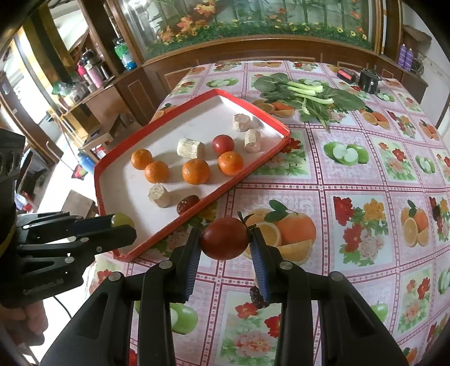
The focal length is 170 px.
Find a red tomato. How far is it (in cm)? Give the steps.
Location: (225, 239)
Endpoints: (221, 217), (227, 260)
Apparent span = sqrt((227 - 221)^2 + (260 - 217)^2) = 43 px
Physical span: about 2.8 cm
Distance = focal length * physical span / apparent span = 170 * 2.8 / 43 = 11.1 cm
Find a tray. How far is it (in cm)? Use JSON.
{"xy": [213, 194], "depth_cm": 19.5}
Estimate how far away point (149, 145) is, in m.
0.297
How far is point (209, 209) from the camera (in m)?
0.221
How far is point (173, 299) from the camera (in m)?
0.064
